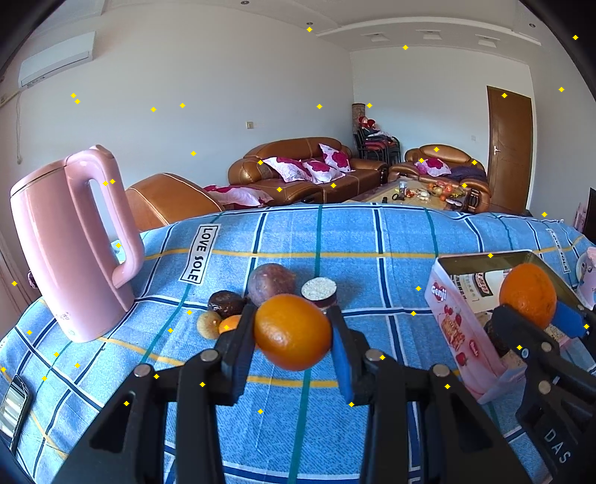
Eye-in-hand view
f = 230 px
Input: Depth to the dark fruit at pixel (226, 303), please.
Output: I'd say 0.217 meters.
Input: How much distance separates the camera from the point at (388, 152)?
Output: 3.238 meters from the camera.
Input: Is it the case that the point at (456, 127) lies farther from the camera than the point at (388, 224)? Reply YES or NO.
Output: YES
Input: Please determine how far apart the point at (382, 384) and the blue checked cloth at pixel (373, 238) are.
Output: About 0.236 meters, straight-line.
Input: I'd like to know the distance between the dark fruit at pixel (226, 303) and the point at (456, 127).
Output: Around 4.340 meters, point to point.
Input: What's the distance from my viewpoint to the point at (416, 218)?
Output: Maybe 0.278 meters.
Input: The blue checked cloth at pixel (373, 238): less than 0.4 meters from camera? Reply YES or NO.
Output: YES
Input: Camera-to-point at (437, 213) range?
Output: 0.284 meters from the camera.
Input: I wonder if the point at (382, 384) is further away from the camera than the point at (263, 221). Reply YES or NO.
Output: NO
